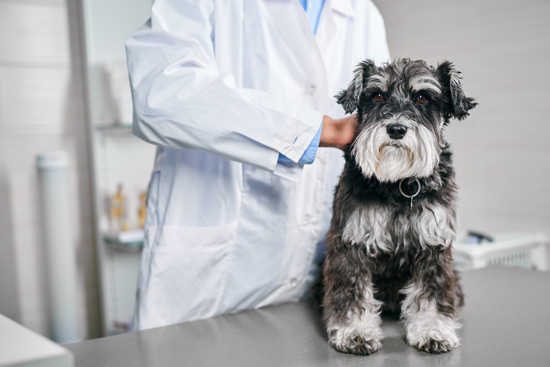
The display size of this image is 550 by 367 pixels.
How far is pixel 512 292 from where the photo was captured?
127cm

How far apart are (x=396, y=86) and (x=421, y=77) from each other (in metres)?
0.05

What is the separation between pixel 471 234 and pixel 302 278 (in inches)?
59.8

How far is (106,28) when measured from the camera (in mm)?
2506

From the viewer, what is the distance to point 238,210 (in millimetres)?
1159

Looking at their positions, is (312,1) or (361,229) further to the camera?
(312,1)

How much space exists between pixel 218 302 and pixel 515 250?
174 centimetres

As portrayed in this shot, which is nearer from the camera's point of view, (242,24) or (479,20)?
(242,24)

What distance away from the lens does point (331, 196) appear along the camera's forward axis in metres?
1.32

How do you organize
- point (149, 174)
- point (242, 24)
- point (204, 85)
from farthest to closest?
1. point (149, 174)
2. point (242, 24)
3. point (204, 85)

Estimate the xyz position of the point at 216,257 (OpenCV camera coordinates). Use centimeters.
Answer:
(-16, 20, 116)

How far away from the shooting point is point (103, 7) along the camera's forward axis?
2494 millimetres

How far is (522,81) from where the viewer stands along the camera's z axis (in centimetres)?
235

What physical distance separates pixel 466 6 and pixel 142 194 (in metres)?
2.27

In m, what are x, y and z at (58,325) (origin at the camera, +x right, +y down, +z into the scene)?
(-1.17, 0.77, 2.33)

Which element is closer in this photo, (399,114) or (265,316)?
(399,114)

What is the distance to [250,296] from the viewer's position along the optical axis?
1207 mm

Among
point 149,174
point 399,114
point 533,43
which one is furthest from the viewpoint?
point 149,174

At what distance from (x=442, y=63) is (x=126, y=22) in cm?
225

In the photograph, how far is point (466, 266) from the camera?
7.06 ft

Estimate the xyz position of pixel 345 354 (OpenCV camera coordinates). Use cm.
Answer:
(14, 34, 85)

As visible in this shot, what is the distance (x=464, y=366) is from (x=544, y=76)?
6.66ft

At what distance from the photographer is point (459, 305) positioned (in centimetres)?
100
